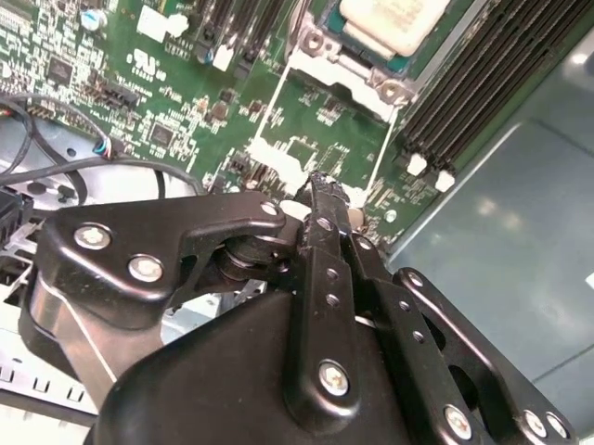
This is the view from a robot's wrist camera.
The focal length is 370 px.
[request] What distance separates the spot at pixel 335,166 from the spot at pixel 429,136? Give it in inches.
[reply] 2.2 inches
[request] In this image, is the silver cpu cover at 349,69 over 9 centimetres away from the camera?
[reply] yes
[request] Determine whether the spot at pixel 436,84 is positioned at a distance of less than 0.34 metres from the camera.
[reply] yes
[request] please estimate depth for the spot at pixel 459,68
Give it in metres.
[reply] 0.186 metres
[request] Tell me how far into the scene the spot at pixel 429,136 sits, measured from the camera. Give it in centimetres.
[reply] 20.5 centimetres
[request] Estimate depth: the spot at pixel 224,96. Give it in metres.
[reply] 0.196 metres
